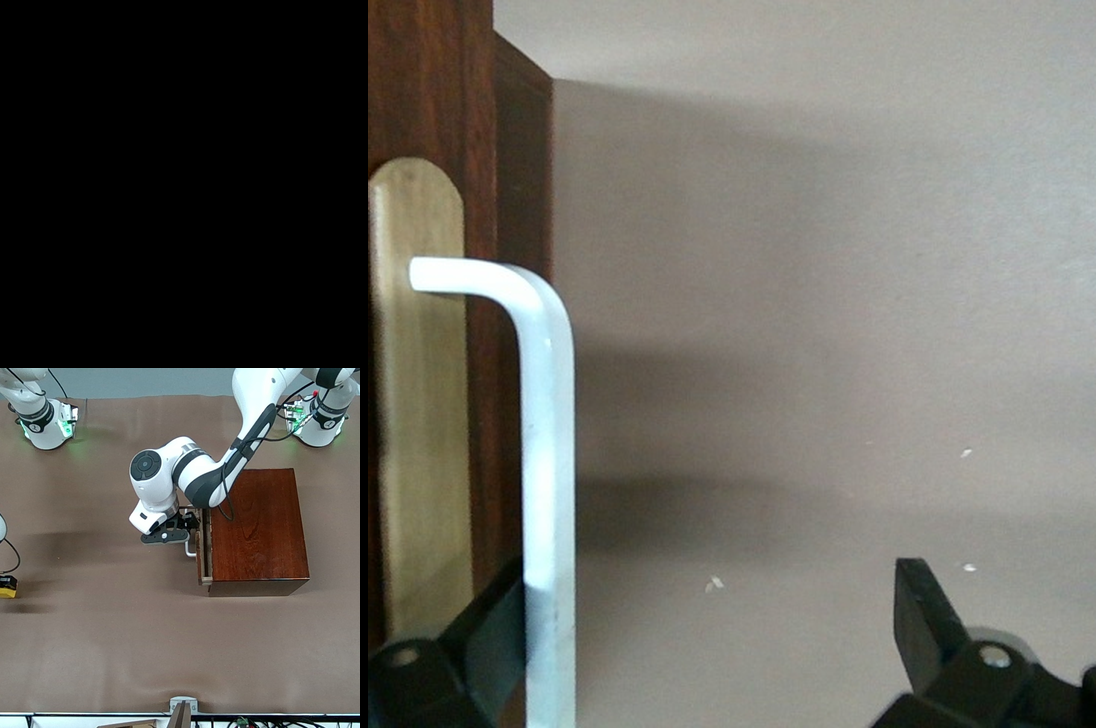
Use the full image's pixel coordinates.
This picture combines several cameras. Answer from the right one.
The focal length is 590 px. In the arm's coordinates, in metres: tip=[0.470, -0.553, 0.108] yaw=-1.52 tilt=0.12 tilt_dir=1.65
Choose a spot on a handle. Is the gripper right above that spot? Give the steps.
Handle: pixel (549, 485)
Spot straight below the gripper: (768, 477)
Offset right in the picture ≈ -0.031 m
Offset up in the picture ≈ 0.041 m
Picture right, in the arm's axes = (cos(yaw), sin(yaw)) = (cos(-1.52), sin(-1.52)) = (0.051, -0.999)
Picture up, in the arm's axes = (-sin(yaw), cos(yaw)) = (0.999, 0.051)
Move = offset right × picture right + offset up × picture up = -0.031 × (0.051, -0.999) + 0.041 × (0.999, 0.051) = (0.039, 0.033) m
Goal = tip + move = (0.470, -0.553) + (0.039, 0.033) = (0.509, -0.520) m
Length of the move = √(0.039² + 0.033²) = 0.051 m
Lined up (within 0.02 m)? 0.051 ≥ 0.02, so no
